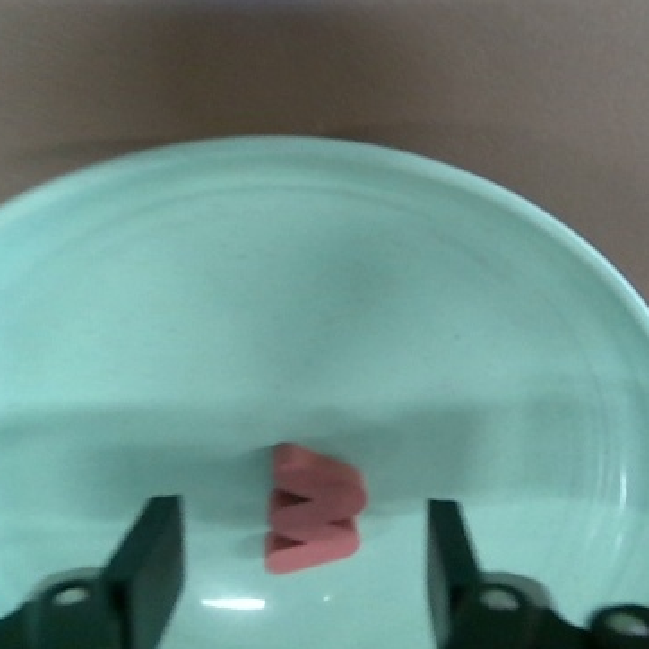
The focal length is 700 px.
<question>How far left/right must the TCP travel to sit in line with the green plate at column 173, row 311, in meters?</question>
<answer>left: 0.030 m</answer>
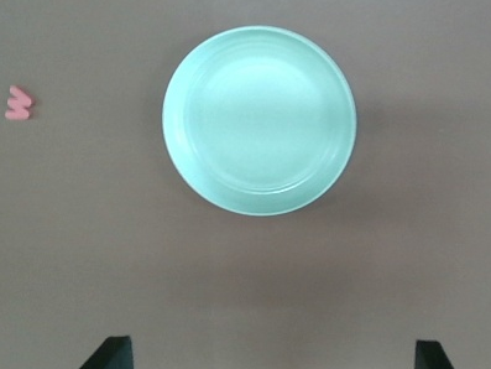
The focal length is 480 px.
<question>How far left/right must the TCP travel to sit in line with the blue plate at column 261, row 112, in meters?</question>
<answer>left: 0.037 m</answer>
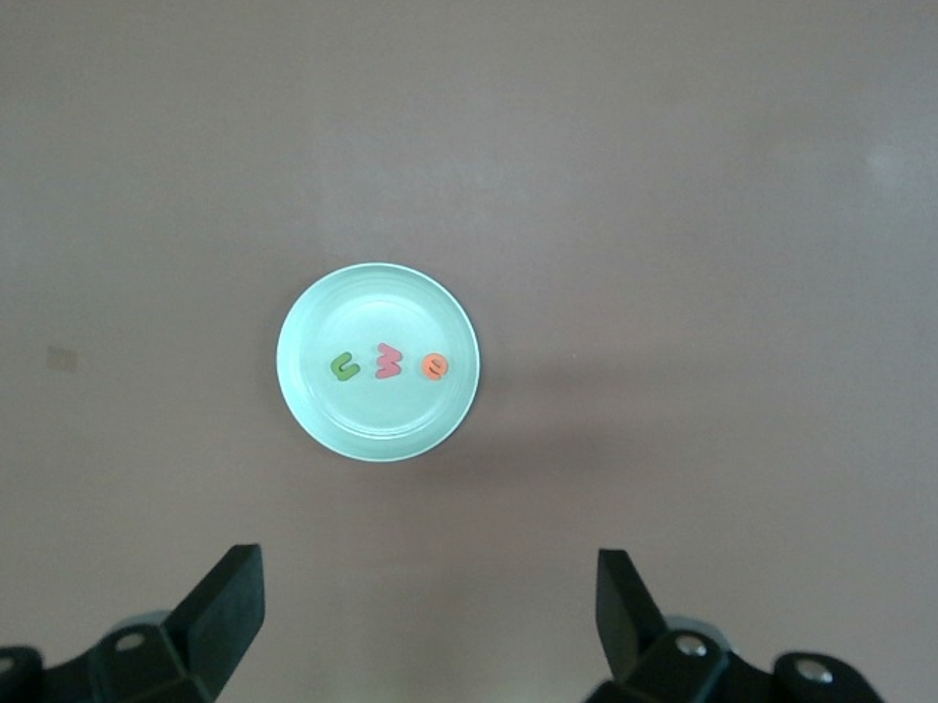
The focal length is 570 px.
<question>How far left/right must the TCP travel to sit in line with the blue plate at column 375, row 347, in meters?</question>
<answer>left: 0.083 m</answer>
